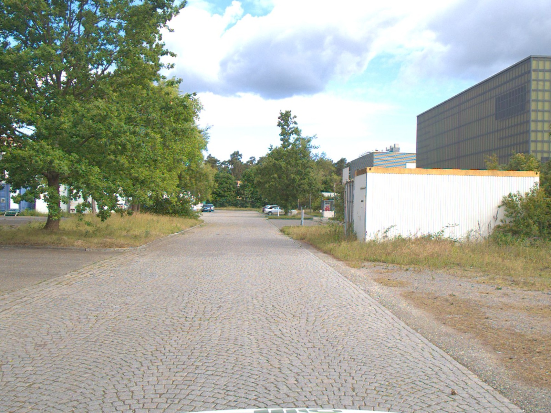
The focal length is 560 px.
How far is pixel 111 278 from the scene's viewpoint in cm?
1185

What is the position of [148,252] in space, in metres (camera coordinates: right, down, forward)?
(-4.34, 1.50, 18.92)

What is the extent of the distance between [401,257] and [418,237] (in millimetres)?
3722

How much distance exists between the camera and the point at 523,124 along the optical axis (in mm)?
34874

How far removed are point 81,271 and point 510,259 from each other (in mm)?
11926

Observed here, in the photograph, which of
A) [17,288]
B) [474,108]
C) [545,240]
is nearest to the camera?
[17,288]

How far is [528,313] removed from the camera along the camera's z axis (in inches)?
331

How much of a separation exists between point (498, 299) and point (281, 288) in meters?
3.79

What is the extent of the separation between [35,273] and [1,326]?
5.50 metres

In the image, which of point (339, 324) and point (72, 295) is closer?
point (339, 324)

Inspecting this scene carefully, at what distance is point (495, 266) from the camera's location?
14.4 metres

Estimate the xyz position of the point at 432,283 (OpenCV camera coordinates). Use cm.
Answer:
(322, 150, 1144)

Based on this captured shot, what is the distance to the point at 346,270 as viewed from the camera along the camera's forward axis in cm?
1371

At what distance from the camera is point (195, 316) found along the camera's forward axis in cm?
782

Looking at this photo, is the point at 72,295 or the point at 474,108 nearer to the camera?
the point at 72,295

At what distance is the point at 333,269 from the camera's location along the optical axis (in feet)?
44.9

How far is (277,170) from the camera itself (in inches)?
2874

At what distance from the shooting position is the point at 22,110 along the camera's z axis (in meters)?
16.7

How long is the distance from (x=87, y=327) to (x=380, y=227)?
13.8 m

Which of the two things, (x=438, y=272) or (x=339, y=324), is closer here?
(x=339, y=324)

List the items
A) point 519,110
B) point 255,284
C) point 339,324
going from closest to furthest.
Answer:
point 339,324 → point 255,284 → point 519,110

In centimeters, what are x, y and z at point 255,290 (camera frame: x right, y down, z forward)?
(-37, 146, 1009)

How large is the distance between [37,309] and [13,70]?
37.5 feet
